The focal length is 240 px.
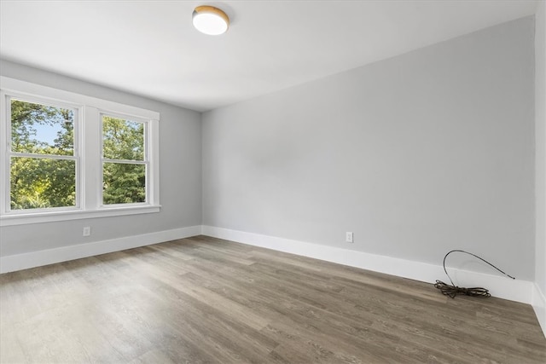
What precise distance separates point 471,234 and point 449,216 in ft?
0.76

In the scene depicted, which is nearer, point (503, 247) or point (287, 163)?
point (503, 247)

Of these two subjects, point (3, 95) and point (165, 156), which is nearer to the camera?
point (3, 95)

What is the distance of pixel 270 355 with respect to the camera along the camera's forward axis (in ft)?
4.72

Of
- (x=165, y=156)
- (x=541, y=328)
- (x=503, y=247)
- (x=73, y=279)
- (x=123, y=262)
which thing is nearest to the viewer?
(x=541, y=328)

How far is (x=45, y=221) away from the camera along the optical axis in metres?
3.01

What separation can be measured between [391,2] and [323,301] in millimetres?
2542

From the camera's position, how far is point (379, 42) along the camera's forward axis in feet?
7.95

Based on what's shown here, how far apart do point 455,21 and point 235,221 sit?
12.5 ft

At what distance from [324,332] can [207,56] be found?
2.89 m

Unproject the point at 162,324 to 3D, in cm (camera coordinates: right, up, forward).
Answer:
(-81, -105, 175)

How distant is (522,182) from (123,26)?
3793 millimetres

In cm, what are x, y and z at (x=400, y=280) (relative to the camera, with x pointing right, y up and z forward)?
(136, -105, 254)

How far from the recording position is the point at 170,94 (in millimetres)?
3852

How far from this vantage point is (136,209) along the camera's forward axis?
3873 mm

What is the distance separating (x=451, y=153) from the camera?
2.37m

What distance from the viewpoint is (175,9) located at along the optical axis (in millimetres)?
1956

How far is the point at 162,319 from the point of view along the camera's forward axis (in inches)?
71.7

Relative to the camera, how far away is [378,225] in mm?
2793

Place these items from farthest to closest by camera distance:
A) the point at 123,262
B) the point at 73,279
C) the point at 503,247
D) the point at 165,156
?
the point at 165,156, the point at 123,262, the point at 73,279, the point at 503,247

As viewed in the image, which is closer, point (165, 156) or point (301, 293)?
point (301, 293)

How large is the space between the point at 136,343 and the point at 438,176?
2.95 m

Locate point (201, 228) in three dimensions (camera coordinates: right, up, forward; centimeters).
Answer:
(-144, -93, 483)
